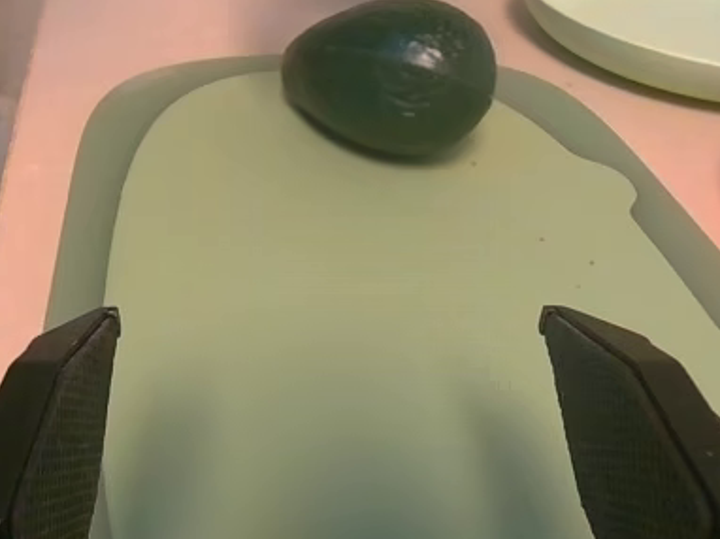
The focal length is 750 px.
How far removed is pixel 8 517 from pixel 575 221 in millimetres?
243

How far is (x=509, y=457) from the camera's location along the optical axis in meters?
0.201

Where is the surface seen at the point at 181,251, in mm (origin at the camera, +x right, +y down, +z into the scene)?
(-61, -6, 248)

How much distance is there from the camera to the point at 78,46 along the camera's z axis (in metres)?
0.362

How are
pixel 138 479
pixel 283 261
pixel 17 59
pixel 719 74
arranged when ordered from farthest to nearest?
1. pixel 17 59
2. pixel 719 74
3. pixel 283 261
4. pixel 138 479

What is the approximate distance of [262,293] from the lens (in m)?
0.237

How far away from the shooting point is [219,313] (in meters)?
0.228

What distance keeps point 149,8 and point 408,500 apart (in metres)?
0.322

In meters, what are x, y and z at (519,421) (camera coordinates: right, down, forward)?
(0.043, 0.042, 0.210)

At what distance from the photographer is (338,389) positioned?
211 millimetres

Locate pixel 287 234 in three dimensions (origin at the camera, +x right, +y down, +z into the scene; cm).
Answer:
(-2.6, -1.2, 26.1)

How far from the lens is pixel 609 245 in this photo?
10.85 inches

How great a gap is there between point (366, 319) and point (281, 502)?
0.069m

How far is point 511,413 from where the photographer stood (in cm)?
21.2

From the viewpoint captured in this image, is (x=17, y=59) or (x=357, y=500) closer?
(x=357, y=500)

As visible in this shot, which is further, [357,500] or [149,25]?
[149,25]

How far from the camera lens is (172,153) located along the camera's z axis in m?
0.290

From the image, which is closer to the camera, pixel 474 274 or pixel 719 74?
pixel 474 274

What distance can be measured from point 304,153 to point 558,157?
10.6 centimetres

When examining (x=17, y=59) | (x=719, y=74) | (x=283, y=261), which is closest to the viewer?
(x=283, y=261)

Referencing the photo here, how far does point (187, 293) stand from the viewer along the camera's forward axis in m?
0.233

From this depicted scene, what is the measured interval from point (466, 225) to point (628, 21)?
0.226 m
